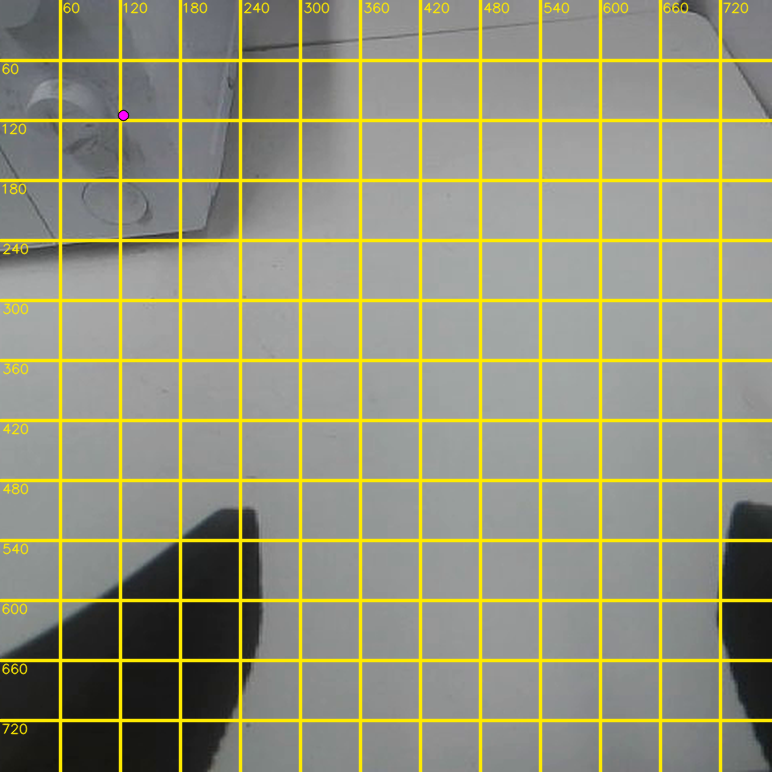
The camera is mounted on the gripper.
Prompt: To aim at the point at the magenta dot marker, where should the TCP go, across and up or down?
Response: 7.6 in to the left, 1.4 in up

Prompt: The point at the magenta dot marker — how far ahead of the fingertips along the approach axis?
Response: 14.3 in

